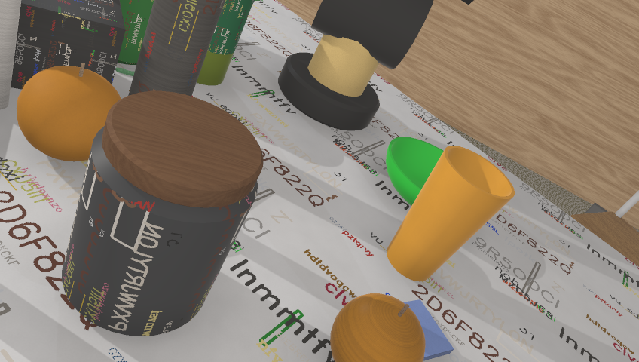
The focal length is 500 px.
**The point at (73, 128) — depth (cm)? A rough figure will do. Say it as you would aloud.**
Thirty-four centimetres

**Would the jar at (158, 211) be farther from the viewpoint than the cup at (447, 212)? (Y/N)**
N

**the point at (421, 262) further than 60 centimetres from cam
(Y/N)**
N

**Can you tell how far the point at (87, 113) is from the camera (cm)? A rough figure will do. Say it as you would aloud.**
Thirty-four centimetres

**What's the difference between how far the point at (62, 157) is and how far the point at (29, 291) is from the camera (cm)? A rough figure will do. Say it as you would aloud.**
Seven centimetres

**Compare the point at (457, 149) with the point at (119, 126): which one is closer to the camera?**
The point at (119, 126)

